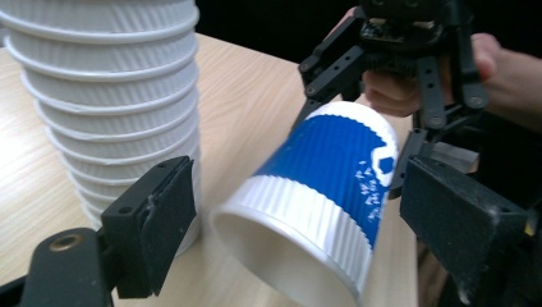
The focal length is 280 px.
The spot at pixel [386, 221] lies at roughly 27.4 cm from the camera.
Between the spot at pixel [293, 149] and the spot at pixel [506, 105], the one that lies farther from the camera is the spot at pixel [506, 105].
The range offset of the spot at pixel [205, 193] beyond the spot at pixel [506, 283] is 20.1 cm.
The camera is separated from the spot at pixel [127, 100] by 11.8 cm.
From the lens, the spot at pixel [106, 246] is about 6.6 cm away.
Measured in 3D, the distance from the spot at pixel [293, 149] to the spot at pixel [506, 283] is 8.4 cm.
